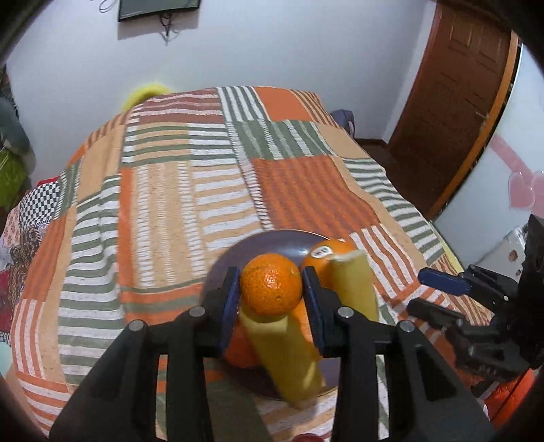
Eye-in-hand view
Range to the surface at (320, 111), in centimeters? 52.0cm
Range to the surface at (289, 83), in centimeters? 111.7cm
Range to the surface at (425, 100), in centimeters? 129.4cm
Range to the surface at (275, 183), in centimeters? 32.9cm
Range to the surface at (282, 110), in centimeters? 45.7cm
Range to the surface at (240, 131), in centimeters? 38.2cm
